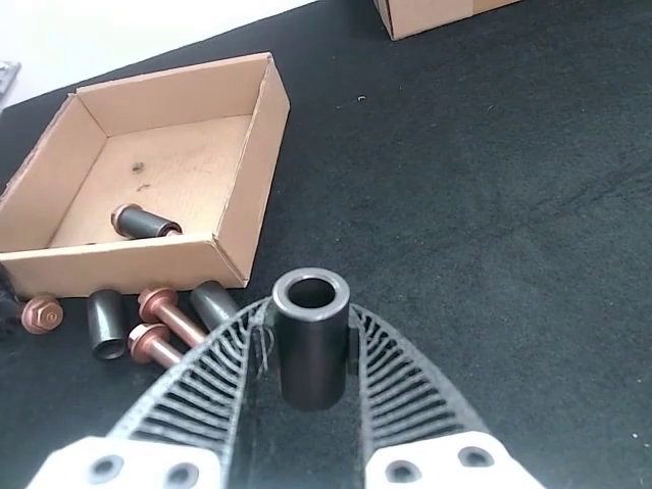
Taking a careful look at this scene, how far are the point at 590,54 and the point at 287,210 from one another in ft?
0.670

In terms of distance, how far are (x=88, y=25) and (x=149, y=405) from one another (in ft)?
1.416

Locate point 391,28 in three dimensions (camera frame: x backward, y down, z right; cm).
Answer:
(-33.7, -15.8, 4.8)

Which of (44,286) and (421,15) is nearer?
(44,286)

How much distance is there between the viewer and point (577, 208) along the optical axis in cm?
21.9

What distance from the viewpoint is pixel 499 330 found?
19.6cm

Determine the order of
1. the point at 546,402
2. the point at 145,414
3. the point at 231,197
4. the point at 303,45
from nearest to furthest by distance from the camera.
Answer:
the point at 145,414, the point at 546,402, the point at 231,197, the point at 303,45

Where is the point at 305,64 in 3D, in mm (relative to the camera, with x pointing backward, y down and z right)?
(-358, -139, -16)

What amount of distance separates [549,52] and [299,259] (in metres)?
0.204

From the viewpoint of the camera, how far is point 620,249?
20.2 cm

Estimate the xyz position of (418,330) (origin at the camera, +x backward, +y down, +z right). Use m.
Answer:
(-0.205, 0.038, 0.041)

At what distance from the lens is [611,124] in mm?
243

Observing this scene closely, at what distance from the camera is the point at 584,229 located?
212 millimetres

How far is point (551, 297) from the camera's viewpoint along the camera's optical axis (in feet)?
0.649

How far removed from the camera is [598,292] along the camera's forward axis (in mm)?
194

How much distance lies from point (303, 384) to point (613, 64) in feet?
0.868

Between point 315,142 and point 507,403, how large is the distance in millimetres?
190

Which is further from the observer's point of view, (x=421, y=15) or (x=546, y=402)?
(x=421, y=15)

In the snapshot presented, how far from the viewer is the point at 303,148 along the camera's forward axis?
29.9 centimetres

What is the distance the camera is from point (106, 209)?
30.3cm

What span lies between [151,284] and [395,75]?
0.210 metres

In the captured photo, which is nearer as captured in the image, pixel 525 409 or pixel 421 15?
pixel 525 409

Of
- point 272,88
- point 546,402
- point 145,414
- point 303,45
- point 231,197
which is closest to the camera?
point 145,414
